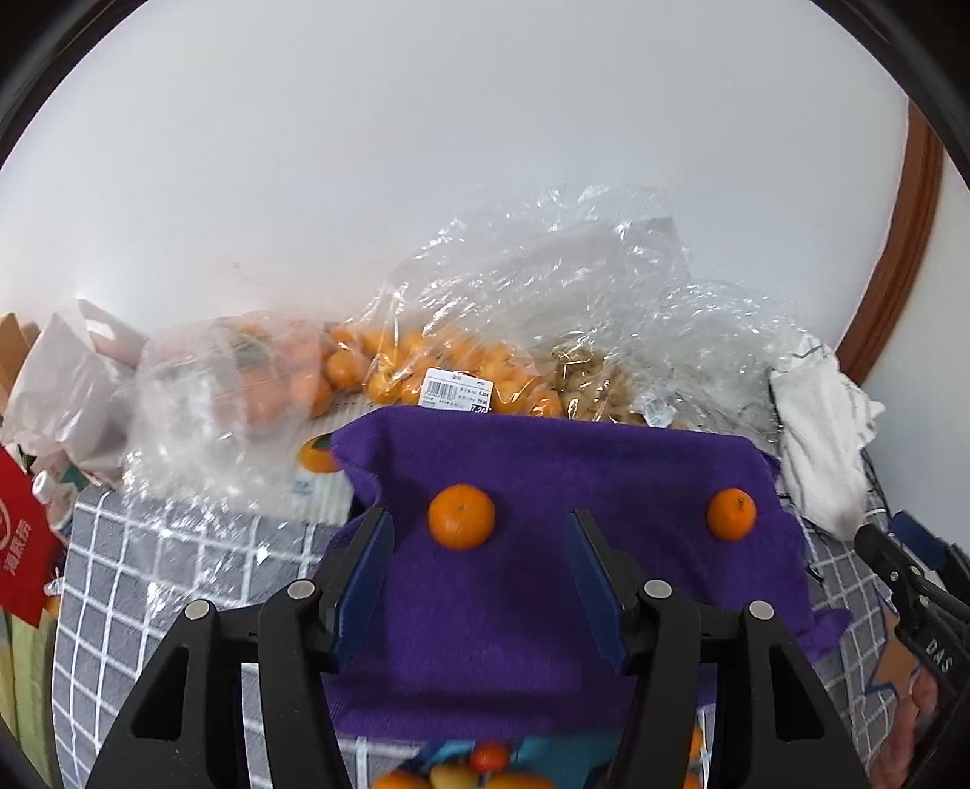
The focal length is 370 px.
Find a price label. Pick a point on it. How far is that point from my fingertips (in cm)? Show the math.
Where the fingertips would meet: at (478, 519), depth ≈ 13.1 cm
Price label: at (458, 392), depth ≈ 29.7 cm
Forward = object depth - fingertip depth = 29.7 - 13.1 = 16.6 cm
Right of the fingertips ≈ -1.6 cm
Down from the fingertips ≈ -5.8 cm
Straight-line distance = √(forward² + right² + down²) = √(16.6² + (-1.6)² + (-5.8)²) = 17.7 cm
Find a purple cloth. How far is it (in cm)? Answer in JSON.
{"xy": [545, 607], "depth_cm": 20.9}
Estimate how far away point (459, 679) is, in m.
0.17
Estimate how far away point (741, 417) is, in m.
0.34
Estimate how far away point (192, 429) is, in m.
0.22
